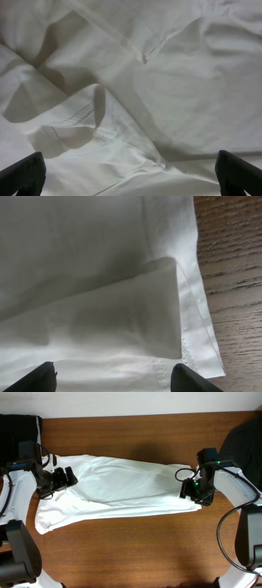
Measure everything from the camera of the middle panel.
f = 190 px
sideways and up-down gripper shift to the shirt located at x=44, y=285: left 43 mm, up 31 mm
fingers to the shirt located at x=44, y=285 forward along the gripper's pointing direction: 40 mm
